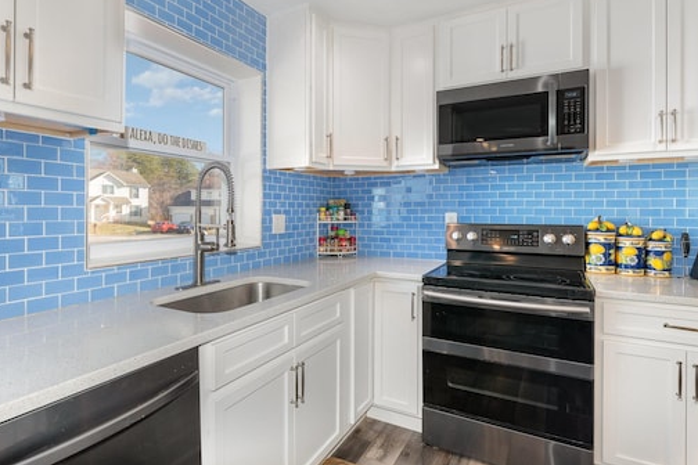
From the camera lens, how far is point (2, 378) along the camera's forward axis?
847 millimetres

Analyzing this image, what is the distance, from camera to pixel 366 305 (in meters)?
2.32

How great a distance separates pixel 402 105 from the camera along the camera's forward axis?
2.55m

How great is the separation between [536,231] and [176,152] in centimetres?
205

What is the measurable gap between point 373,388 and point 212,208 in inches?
55.5

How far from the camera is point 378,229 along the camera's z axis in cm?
301

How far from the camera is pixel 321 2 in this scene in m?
2.23

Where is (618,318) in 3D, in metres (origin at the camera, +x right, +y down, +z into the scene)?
(1.18, 0.38, 1.90)

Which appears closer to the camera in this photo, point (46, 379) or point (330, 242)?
point (46, 379)

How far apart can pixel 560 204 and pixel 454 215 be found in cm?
61

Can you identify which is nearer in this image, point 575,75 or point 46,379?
point 46,379

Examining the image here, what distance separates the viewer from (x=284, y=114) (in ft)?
7.78

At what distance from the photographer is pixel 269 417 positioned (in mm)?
1548

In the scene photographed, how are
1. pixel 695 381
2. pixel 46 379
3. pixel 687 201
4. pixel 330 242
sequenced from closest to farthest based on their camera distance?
pixel 46 379, pixel 695 381, pixel 687 201, pixel 330 242

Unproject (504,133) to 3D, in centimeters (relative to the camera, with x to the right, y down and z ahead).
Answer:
(82, -53, 220)

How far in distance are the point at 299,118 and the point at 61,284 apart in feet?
4.77

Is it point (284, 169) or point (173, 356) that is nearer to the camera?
point (173, 356)

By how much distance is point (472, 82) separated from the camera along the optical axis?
7.63 ft

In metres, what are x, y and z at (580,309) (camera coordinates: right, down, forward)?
(1.01, 0.33, 1.88)

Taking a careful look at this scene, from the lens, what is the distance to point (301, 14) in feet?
7.47

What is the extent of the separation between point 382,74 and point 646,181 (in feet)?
5.22

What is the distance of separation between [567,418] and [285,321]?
1349 millimetres

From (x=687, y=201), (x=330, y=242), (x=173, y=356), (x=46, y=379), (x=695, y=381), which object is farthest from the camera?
(x=330, y=242)
